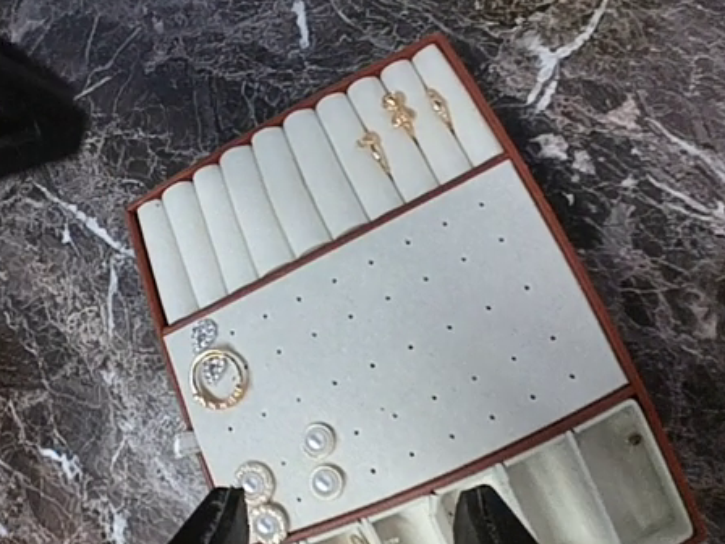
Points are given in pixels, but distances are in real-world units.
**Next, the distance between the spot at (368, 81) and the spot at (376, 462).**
around 14.2 cm

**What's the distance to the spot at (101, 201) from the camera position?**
around 26.2 cm

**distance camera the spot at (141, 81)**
around 27.3 cm

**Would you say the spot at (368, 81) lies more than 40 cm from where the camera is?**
nope

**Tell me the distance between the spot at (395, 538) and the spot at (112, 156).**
around 22.7 cm

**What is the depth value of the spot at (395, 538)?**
around 17.7 cm

